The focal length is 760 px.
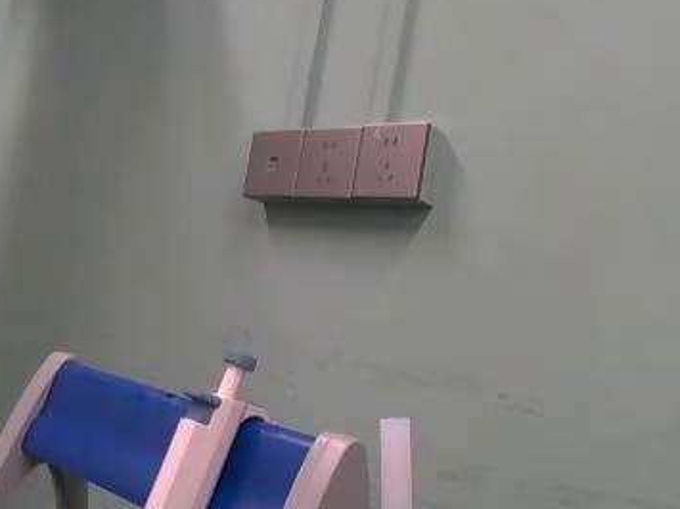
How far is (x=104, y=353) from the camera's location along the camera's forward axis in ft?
3.685

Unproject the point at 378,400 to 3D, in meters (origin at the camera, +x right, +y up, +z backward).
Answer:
(0.042, -0.160, -0.820)

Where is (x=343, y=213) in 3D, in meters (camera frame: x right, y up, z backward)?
(0.005, 0.048, -0.901)

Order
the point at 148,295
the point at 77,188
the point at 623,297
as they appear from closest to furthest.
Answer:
1. the point at 623,297
2. the point at 148,295
3. the point at 77,188

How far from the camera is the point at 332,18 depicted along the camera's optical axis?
97.3 centimetres

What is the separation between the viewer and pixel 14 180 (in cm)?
137.8

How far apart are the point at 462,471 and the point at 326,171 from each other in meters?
0.371

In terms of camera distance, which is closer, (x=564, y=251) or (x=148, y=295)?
(x=564, y=251)

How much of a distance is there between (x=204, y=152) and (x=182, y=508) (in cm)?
75.1

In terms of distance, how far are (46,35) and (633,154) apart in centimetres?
112.4

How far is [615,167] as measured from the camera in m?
0.715

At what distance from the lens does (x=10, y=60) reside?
1.476m

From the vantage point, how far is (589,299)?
704 mm

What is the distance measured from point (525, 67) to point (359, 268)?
285 millimetres

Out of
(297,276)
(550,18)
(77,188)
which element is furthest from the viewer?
(77,188)

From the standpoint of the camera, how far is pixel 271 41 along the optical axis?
1037 millimetres

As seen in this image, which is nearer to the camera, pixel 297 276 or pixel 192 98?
pixel 297 276

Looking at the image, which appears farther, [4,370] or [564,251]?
[4,370]

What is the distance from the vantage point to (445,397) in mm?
773

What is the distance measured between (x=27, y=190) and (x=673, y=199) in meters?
1.084

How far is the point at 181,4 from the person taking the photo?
3.858 ft

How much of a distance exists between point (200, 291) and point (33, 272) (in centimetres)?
41.9

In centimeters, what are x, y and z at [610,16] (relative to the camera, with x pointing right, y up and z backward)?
(26.9, 23.7, -75.0)
